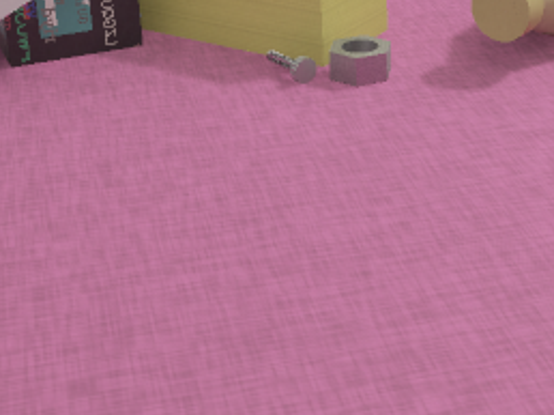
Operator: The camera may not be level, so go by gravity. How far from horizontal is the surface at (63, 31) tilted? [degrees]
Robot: 90°.
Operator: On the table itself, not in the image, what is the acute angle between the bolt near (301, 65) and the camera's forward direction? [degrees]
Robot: 35°.
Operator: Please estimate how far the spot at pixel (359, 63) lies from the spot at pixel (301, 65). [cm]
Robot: 2.6 cm.
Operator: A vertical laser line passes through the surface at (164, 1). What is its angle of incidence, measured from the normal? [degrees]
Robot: 90°.
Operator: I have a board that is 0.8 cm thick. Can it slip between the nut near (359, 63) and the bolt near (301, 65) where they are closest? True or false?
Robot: False.
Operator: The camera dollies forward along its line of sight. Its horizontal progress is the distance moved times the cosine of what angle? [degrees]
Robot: 27°.
